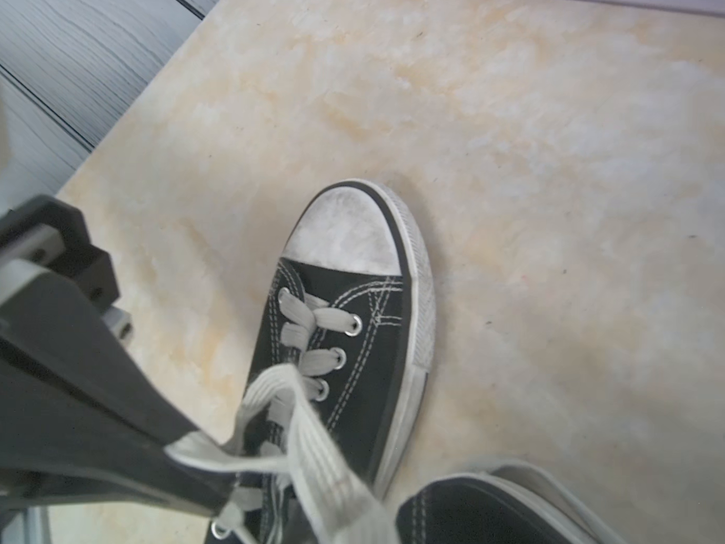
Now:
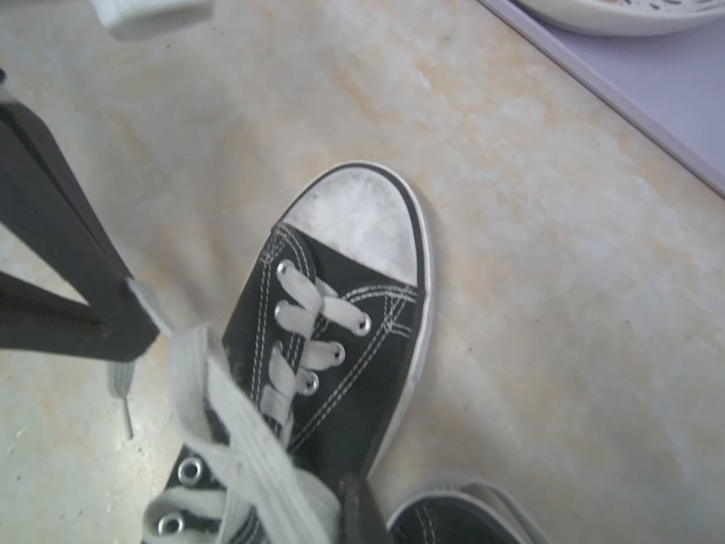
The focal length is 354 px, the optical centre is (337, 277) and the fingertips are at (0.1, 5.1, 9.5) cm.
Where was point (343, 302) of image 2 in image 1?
[333, 309]
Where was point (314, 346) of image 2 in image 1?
[316, 355]
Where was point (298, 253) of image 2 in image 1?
[288, 279]
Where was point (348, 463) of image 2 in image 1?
[359, 458]
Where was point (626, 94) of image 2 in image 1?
out of view
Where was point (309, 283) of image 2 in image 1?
[299, 301]
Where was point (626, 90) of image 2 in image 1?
out of view
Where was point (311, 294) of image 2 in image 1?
[301, 310]
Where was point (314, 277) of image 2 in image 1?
[304, 294]
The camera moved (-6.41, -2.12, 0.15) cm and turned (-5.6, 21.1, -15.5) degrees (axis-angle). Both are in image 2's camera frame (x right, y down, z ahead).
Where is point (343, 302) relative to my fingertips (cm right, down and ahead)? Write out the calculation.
In image 1: (333, 309)
Lens distortion: small
With the camera's turn undone = (333, 309) rotated by (5.6, -21.1, 15.5) degrees = (193, 254)
Parallax in x = 193 - 343 = -150 px
Pixels from centre = 193 - 337 = -144 px
Depth = (focal length · move right - pixels from centre · move ahead) / parallax = (354 · (-6.41) - (-144) · 0.15) / (-150) = (-2269.14 - (-21.6)) / (-150) = -2247.54 / (-150) = 15.0 cm
Right of the camera ≈ 0.3 cm
Down from the camera ≈ 0.9 cm
Offset = (right, down, depth) - fingertips = (0.3, 0.9, 15.0) - (0.1, 5.1, 9.5) = (0.2, -4.2, 5.5) cm
Would the fingertips close on that exact spot? no
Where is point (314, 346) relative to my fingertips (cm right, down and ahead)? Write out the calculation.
In image 1: (316, 355)
Lens distortion: small
With the camera's turn undone = (316, 355) rotated by (5.6, -21.1, 15.5) degrees = (161, 298)
Parallax in x = 161 - 314 = -153 px
Pixels from centre = 161 - 337 = -176 px
Depth = (focal length · move right - pixels from centre · move ahead) / parallax = (354 · (-6.41) - (-176) · 0.15) / (-153) = (-2269.14 - (-26.4)) / (-153) = -2242.74 / (-153) = 14.7 cm
Right of the camera ≈ -0.9 cm
Down from the camera ≈ 2.6 cm
Offset = (right, down, depth) - fingertips = (-0.9, 2.6, 14.7) - (0.1, 5.1, 9.5) = (-1.0, -2.5, 5.2) cm
Would the fingertips close on that exact spot? no
